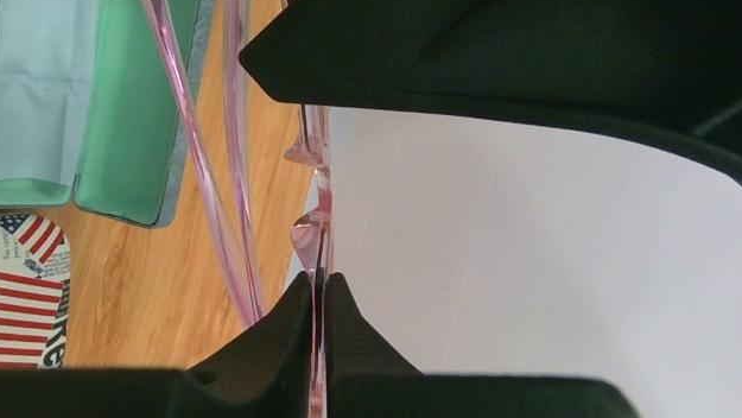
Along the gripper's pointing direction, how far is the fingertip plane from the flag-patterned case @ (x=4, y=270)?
Roughly 0.070 m
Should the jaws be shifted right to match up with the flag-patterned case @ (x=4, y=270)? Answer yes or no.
No
